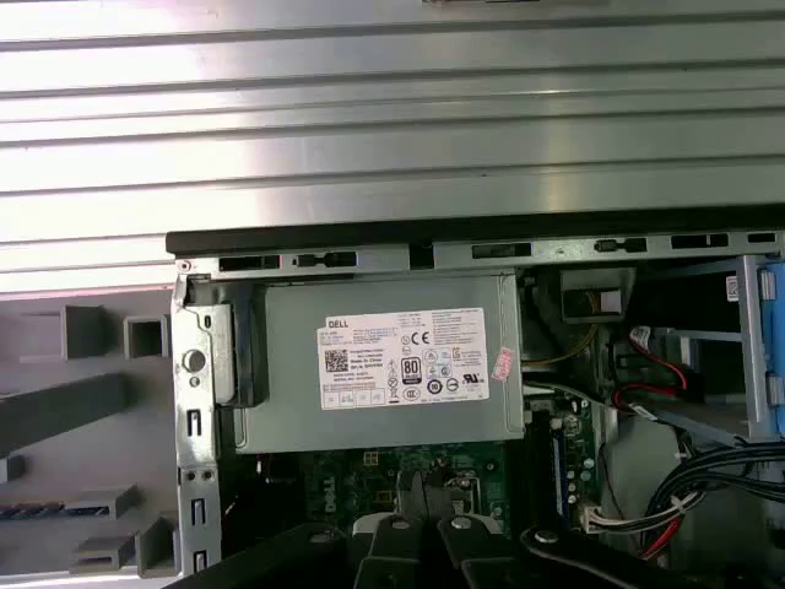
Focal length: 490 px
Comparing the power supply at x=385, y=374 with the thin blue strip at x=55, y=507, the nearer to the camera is the power supply.
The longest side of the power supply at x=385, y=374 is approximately 0.115 m.
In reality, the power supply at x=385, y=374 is 0.077 m wide.
